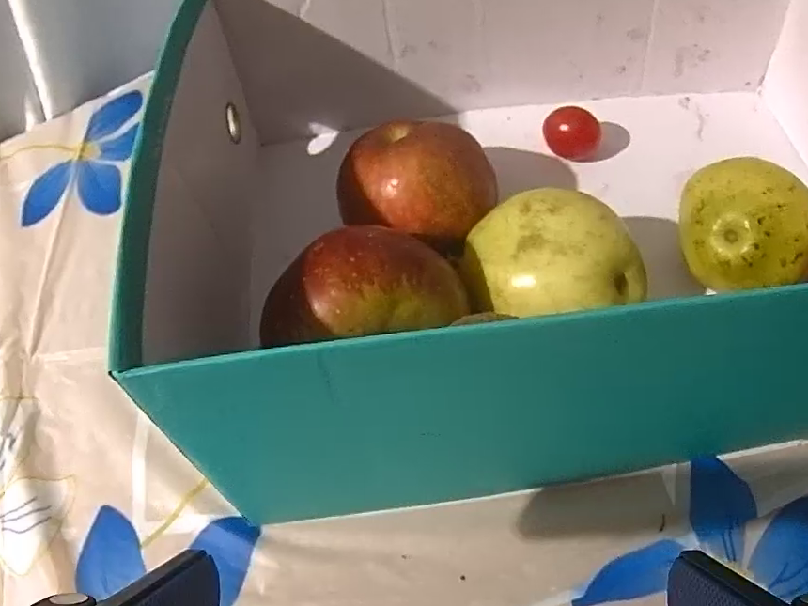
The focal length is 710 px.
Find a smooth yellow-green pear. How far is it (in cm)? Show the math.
Position in the image: (545, 251)
Opposite edges: (462, 261), (633, 240)
Span in pixels = √((633 - 462)² + (261 - 240)²) = 172 px
True span ≈ 5.9 cm
Distance = focal length · true span / span in pixels = 710 · 5.9 / 172 = 24.4 cm
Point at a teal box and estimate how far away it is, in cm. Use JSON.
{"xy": [712, 39], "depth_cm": 31.0}
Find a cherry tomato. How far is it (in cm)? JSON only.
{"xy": [571, 132], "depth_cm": 30.2}
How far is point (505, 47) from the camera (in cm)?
30.8
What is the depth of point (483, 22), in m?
0.294
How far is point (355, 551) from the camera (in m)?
0.237
